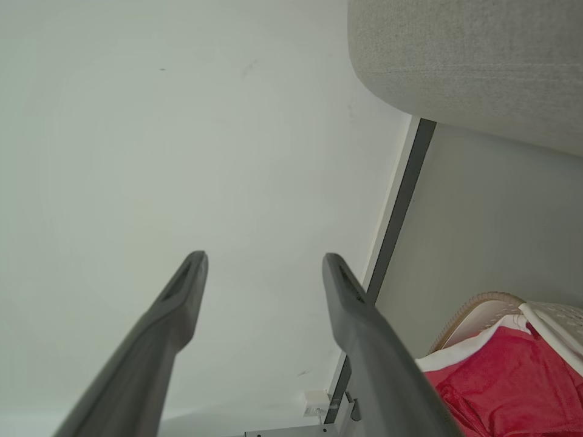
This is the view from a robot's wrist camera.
[request] Roughly how much farther back than the seat near (x=506, y=67) is the clothing near (x=512, y=389)? Reply in plain English.
[reply] From the viewpoint, the clothing near (x=512, y=389) is farther than the seat near (x=506, y=67) by approximately 178 mm.
[request] Roughly how much farther back than the spot at pixel (x=373, y=83) is the spot at pixel (x=533, y=179)? Reply in plain English.
[reply] From the viewpoint, the spot at pixel (x=533, y=179) is farther than the spot at pixel (x=373, y=83) by approximately 123 mm.
[request] Roughly how much farther back than the spot at pixel (x=571, y=166) is the spot at pixel (x=202, y=229)? Reply in plain English.
[reply] From the viewpoint, the spot at pixel (x=202, y=229) is farther than the spot at pixel (x=571, y=166) by approximately 269 mm.
